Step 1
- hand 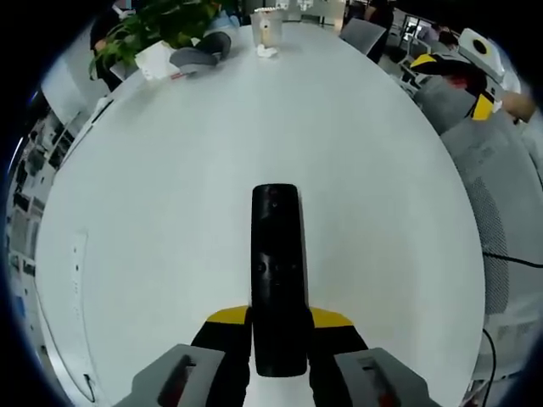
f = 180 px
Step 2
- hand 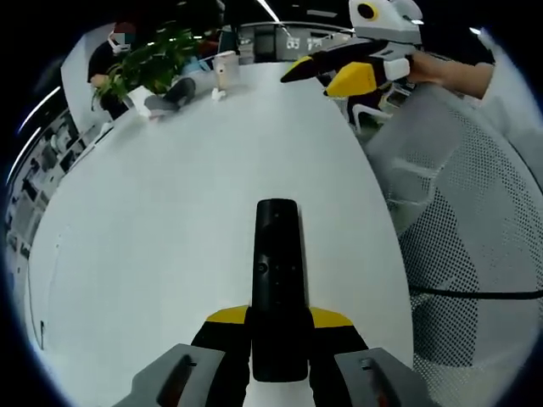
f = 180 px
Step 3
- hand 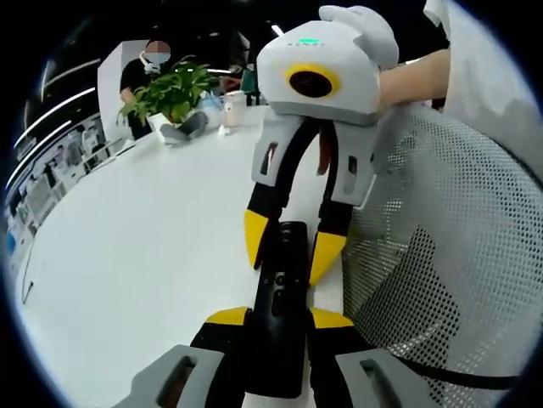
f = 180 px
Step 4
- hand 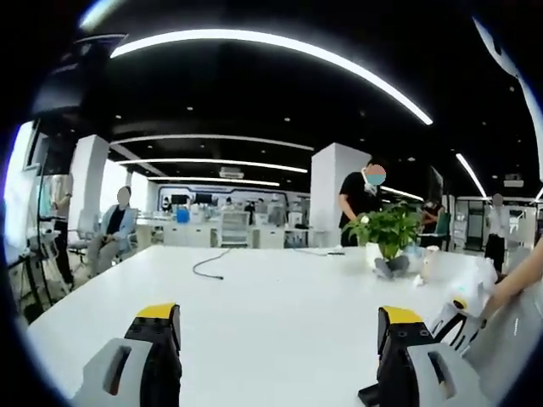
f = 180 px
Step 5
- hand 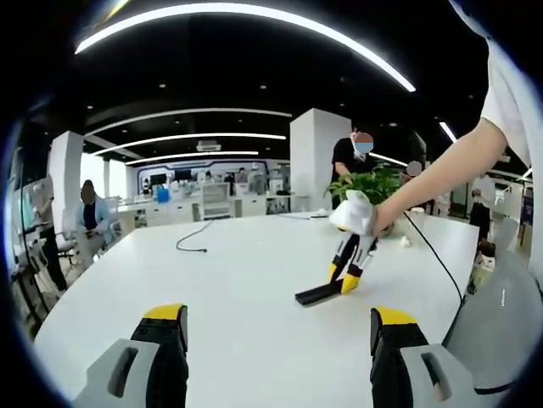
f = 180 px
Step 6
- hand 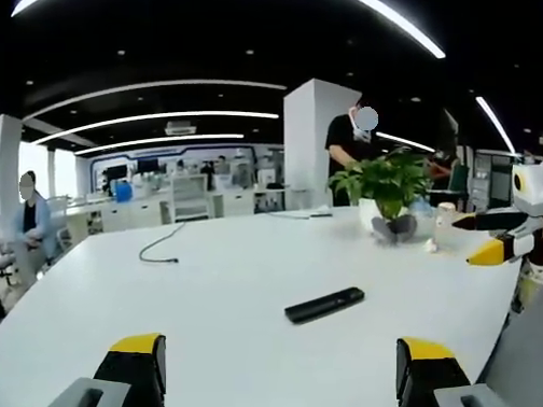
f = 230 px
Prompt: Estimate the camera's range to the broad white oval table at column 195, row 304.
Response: Estimated at 0.368 metres.

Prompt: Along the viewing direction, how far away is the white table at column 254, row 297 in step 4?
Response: 0.479 metres from the camera.

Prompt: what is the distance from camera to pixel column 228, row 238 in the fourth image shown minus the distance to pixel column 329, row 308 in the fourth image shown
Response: Roughly 2.171 metres farther from the camera.

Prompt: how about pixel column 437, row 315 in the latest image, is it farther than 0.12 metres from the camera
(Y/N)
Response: Y

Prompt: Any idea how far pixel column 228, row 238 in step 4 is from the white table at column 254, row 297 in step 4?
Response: Around 2.225 metres.

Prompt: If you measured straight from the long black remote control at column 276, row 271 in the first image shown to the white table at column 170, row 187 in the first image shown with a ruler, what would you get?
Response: Estimated: 0.143 metres.

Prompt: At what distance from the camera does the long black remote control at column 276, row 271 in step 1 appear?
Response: Its depth is about 0.111 metres.

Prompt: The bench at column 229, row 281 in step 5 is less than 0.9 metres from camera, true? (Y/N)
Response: Y

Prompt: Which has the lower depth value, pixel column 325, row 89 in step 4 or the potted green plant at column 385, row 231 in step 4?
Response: The potted green plant at column 385, row 231 in step 4.

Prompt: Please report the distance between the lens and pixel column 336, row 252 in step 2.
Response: Roughly 0.152 metres.

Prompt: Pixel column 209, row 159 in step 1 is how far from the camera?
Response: Approximately 0.172 metres.

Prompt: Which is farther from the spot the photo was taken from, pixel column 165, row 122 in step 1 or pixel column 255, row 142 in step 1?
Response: Farther: pixel column 165, row 122 in step 1

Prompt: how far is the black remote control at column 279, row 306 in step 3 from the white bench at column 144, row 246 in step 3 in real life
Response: Somewhere around 0.174 metres.

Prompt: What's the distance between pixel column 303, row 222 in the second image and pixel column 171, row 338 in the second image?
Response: approx 0.167 metres

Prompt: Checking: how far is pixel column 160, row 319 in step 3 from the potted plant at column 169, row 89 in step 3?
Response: I'd say 0.628 metres.

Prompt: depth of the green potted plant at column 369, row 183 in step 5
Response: I'd estimate 0.717 metres.

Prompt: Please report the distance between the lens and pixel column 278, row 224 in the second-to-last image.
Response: Estimated at 0.965 metres.

